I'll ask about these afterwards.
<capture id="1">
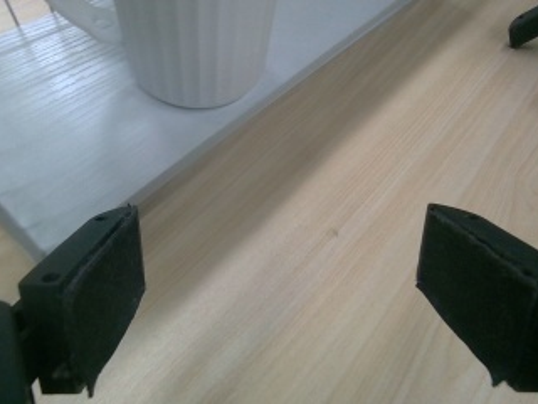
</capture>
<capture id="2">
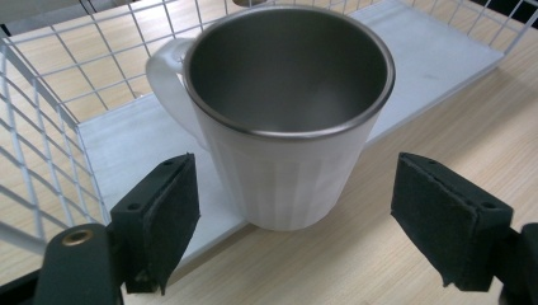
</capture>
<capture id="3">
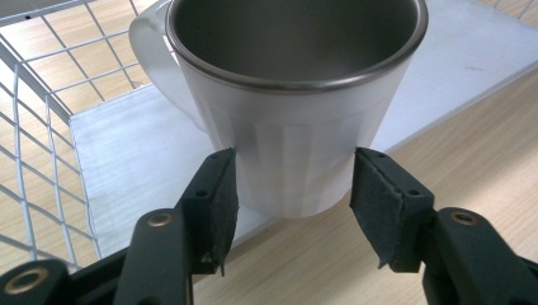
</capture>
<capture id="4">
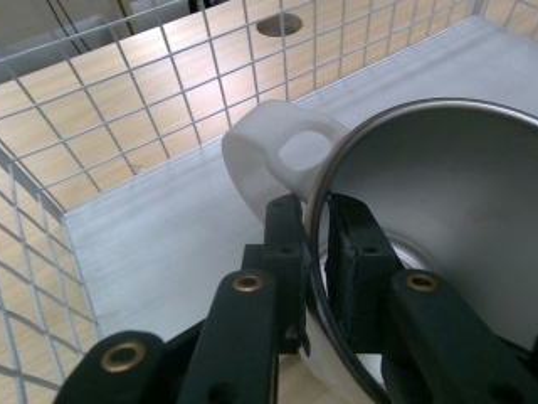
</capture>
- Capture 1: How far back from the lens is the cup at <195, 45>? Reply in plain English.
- Estimated at 0.17 m.
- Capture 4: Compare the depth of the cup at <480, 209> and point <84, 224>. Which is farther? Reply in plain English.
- Point <84, 224> sits farther back.
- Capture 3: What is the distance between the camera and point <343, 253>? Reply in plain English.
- Roughly 0.16 m.
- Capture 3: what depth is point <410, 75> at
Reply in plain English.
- 0.22 m from the camera.
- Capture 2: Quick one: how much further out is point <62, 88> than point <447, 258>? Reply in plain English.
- Around 0.20 m deeper.
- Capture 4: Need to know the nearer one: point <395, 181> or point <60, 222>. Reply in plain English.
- Point <395, 181> is closest.
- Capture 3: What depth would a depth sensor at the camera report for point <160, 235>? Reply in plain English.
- About 0.06 m from the camera.
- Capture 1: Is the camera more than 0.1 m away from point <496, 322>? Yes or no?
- no
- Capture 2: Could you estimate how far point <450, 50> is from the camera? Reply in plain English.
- I'd estimate 0.29 m.
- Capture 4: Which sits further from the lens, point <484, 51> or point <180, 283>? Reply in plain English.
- Point <484, 51>, I'd say.
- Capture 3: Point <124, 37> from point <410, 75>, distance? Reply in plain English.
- ~0.28 m
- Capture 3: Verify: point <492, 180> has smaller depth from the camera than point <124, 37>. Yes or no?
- yes
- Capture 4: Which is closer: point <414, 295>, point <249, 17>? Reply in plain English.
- Closer: point <414, 295>
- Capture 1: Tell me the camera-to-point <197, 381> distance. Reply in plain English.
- Around 0.15 m.
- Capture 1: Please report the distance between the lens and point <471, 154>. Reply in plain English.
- About 0.24 m.
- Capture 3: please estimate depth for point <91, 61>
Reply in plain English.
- Point <91, 61> sits about 0.27 m away.
